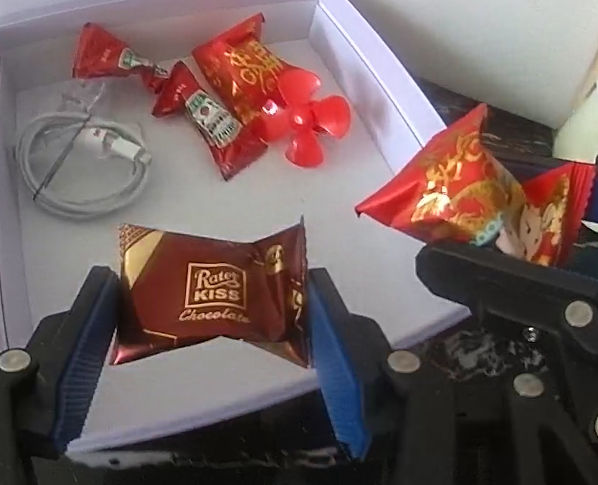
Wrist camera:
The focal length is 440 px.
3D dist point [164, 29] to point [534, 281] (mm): 244
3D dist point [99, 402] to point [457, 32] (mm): 309
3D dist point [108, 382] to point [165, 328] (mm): 94
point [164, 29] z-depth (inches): 9.4
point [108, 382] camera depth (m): 0.178
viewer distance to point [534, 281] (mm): 95
